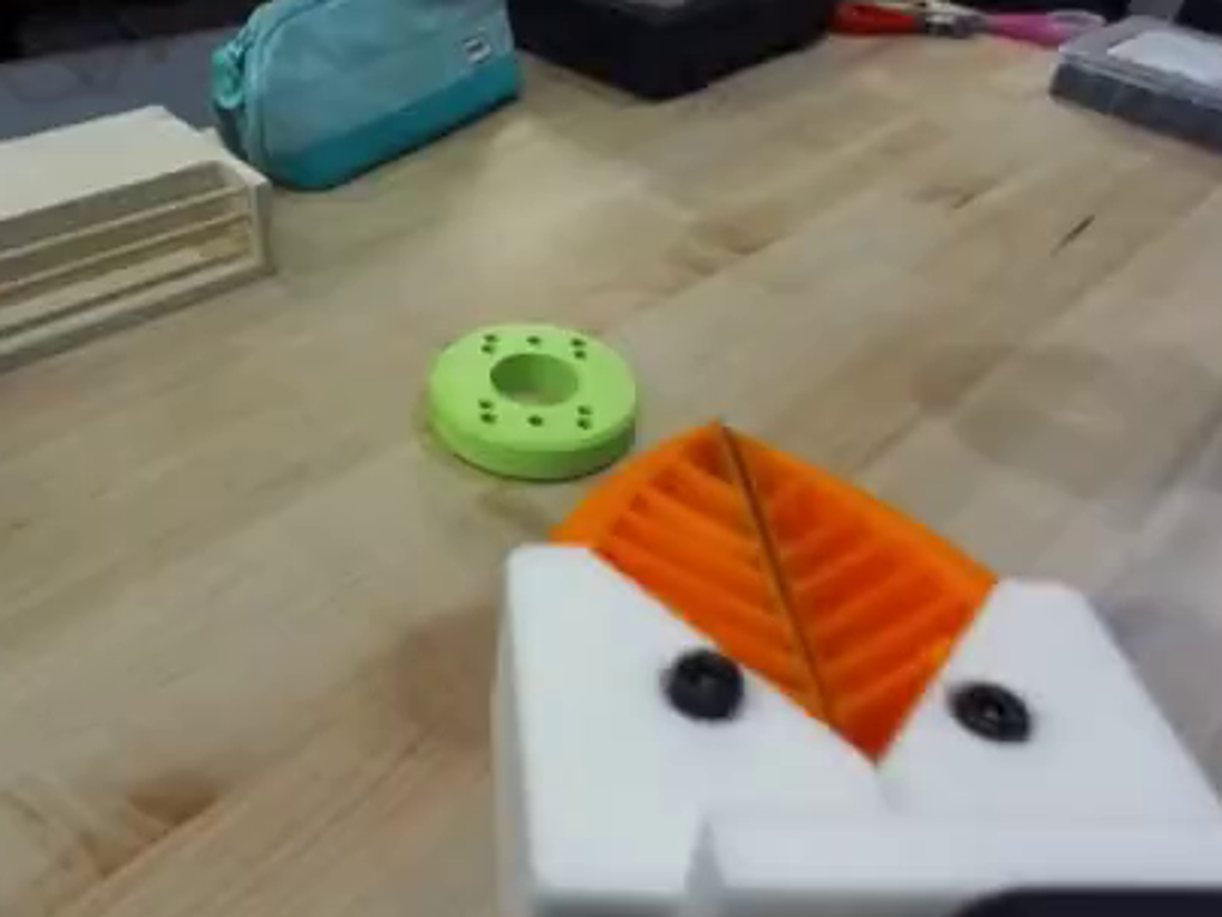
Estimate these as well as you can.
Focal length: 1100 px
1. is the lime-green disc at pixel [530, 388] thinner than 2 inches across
Nope.
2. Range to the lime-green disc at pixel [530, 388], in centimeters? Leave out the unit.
47.9
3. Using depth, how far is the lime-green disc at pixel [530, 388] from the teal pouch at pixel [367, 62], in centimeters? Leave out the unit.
26.6
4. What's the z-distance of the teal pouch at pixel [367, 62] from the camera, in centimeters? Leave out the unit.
63.9
